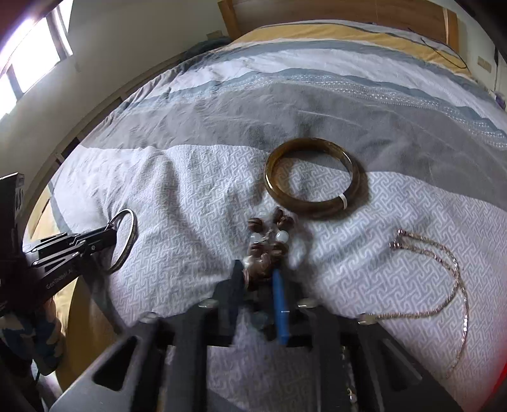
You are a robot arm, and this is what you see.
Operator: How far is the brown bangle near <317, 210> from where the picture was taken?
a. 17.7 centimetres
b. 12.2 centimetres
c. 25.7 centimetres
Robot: b. 12.2 centimetres
